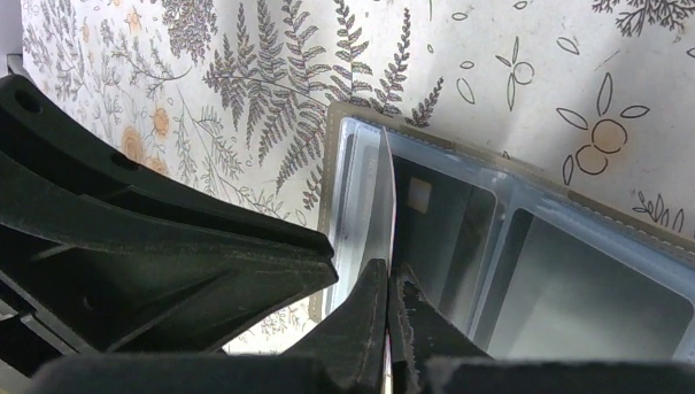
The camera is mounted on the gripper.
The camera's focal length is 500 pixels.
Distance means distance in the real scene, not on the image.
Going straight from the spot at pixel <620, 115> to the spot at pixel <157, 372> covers 5.1 inches.
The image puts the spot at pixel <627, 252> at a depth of 4.6 inches.
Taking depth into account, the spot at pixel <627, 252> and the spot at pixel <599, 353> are 1.2 inches apart.
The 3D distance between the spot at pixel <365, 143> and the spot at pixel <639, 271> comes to 4.0 inches.
